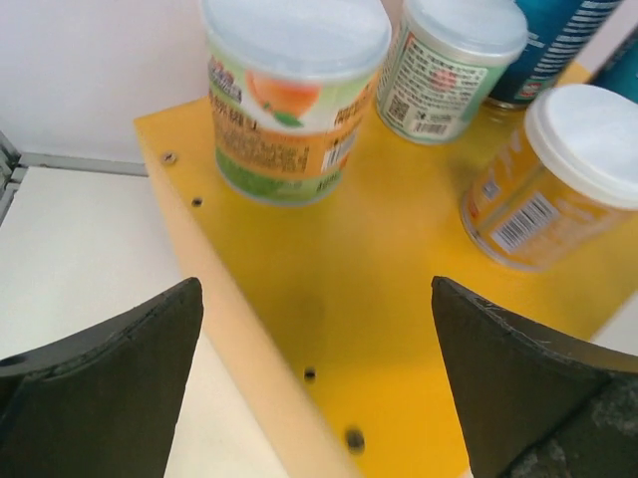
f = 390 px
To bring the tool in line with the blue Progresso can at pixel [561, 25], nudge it right.
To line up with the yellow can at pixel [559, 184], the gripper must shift right.
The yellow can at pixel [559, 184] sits 16.3cm from the camera.
